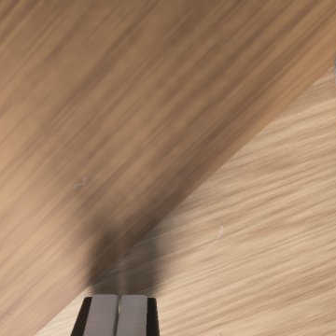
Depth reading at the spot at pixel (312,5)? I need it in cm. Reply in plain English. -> I'd estimate 8.3 centimeters.
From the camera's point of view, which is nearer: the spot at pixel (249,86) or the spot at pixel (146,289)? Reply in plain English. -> Going with the spot at pixel (249,86).
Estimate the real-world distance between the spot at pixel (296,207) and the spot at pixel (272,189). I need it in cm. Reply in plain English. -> Roughly 1.2 centimeters in a straight line.
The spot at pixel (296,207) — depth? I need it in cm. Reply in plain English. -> The depth is 11.1 centimeters.
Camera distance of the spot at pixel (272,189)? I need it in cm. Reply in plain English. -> Roughly 10.6 centimeters.
